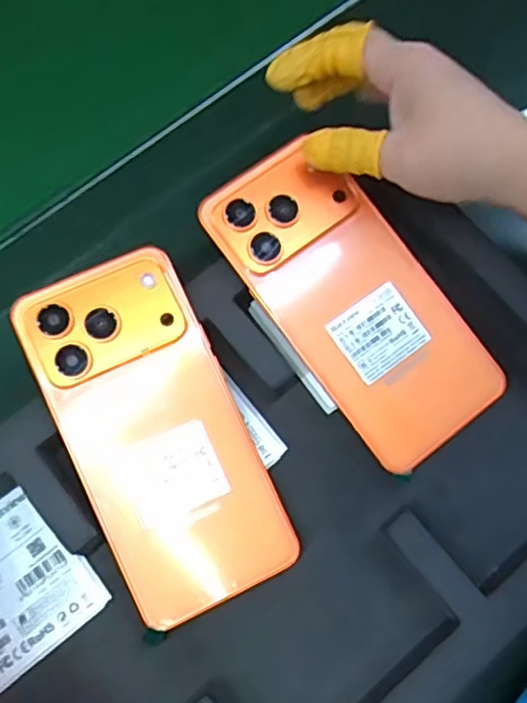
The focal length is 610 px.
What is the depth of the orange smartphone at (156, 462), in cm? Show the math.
Edges: (83, 272), (229, 599)
True size parallel to the image plane ~ 16.4 cm
Apparent size = sqrt((229 - 83)**2 + (599 - 272)**2) = 358 px
Depth = focal length * true size / apparent size = 610 * 16.4 / 358 = 27.9 cm
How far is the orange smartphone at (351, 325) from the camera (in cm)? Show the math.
Edges: (250, 168), (455, 435)
True size parallel to the image plane ~ 16.4 cm
Apparent size = sqrt((455 - 250)**2 + (435 - 168)**2) = 337 px
Depth = focal length * true size / apparent size = 610 * 16.4 / 337 = 29.7 cm
